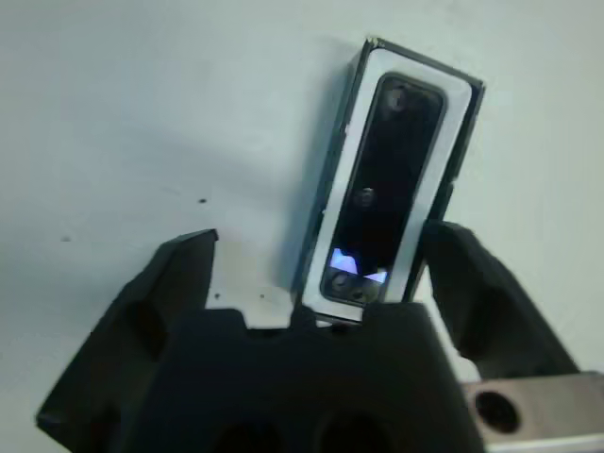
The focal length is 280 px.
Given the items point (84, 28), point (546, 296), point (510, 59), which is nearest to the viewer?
point (84, 28)

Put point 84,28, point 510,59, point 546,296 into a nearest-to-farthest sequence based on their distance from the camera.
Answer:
point 84,28
point 510,59
point 546,296

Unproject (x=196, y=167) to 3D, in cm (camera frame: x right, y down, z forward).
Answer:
(-4.9, -3.2, 12.0)

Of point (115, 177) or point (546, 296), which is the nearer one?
point (115, 177)

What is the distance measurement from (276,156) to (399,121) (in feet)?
0.172

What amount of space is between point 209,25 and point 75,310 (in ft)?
0.441

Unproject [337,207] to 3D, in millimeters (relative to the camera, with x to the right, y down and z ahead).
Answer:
(10, -14, 113)

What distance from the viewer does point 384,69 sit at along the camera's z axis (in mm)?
104

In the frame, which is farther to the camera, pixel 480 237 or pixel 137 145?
pixel 480 237

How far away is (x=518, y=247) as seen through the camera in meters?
0.153

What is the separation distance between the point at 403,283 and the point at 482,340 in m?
0.043

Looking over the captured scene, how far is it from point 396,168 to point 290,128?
0.049m

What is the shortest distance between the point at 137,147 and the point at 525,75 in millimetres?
180

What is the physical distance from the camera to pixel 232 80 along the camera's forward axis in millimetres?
114

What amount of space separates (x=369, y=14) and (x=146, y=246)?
138 mm

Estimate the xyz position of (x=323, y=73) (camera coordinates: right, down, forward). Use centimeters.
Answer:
(0.5, -7.2, 11.9)

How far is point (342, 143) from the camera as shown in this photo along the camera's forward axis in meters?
0.108

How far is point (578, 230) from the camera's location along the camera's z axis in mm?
158

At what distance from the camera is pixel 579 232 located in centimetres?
15.8

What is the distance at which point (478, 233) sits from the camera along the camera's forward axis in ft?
0.483

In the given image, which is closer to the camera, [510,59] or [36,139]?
[36,139]

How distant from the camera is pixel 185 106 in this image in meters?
0.114

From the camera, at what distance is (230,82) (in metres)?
0.114
